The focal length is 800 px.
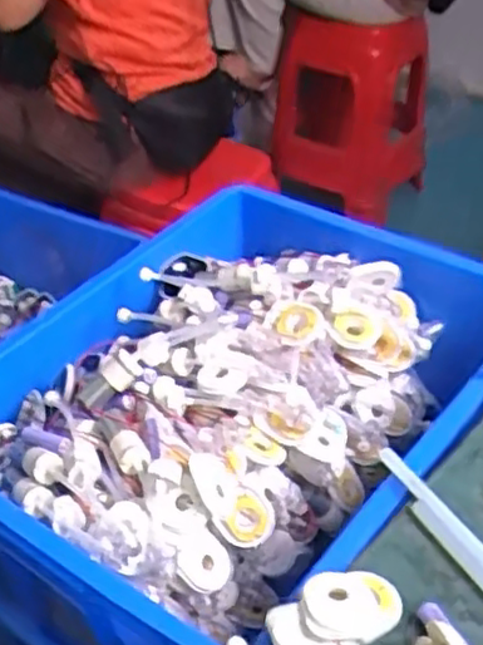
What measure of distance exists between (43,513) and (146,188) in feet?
3.547

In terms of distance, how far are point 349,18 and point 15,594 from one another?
6.080 feet

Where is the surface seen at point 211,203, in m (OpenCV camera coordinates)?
(-0.038, -0.147, 1.020)

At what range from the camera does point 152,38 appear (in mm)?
1468

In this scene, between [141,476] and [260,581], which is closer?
[141,476]

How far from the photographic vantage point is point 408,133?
2411 mm

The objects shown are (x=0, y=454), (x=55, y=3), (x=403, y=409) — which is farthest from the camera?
(x=55, y=3)

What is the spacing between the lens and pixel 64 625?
73.7 cm

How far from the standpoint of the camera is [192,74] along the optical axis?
5.143 feet

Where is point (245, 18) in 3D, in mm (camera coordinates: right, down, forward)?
(8, -911, 2495)

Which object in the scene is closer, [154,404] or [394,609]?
[394,609]

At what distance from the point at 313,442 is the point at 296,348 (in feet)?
0.312

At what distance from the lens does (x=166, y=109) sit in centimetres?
156.5

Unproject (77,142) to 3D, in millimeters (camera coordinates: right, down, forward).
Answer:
(-331, -360, 1631)

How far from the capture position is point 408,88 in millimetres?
2542

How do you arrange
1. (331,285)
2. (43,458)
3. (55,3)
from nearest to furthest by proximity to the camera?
(43,458), (331,285), (55,3)

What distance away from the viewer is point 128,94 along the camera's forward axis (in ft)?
5.110

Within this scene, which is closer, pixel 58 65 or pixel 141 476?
pixel 141 476

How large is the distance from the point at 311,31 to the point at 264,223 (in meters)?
1.367

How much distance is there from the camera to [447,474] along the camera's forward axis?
654 mm

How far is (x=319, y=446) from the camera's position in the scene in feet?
2.616

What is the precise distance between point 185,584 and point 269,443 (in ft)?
0.533

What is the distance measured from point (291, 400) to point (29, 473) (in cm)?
25.9
